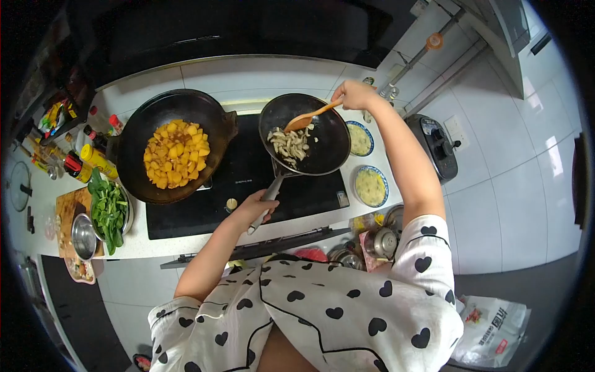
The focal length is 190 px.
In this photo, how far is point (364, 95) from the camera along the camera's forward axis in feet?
1.025

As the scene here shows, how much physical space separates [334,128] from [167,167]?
0.582m

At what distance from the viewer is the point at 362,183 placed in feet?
2.399

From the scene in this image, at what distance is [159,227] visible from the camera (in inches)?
19.83

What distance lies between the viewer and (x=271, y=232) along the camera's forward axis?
25.12 inches

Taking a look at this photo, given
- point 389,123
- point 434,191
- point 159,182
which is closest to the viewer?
point 434,191

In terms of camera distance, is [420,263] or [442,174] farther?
[442,174]

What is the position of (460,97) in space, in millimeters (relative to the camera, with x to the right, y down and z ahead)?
(788, -395, 562)

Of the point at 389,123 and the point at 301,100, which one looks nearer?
the point at 389,123

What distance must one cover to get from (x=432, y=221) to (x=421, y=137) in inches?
22.86

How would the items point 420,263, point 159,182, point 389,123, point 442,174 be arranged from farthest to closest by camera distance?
point 442,174 → point 159,182 → point 389,123 → point 420,263

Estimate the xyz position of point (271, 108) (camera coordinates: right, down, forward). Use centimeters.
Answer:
(-7.3, -24.2, 60.2)

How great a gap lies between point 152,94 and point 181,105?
0.394ft

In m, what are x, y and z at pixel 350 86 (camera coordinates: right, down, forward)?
(0.114, -0.188, 0.335)

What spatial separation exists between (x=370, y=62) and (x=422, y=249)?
556 millimetres

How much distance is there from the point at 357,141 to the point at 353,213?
0.305 meters

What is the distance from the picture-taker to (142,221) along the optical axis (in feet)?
1.635

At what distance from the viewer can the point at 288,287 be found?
26.3 centimetres

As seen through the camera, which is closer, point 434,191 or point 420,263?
point 420,263

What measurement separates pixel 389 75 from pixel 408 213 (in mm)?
692

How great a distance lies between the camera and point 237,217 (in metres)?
0.389

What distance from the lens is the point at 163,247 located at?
496 millimetres

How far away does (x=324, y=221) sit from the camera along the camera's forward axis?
697 mm
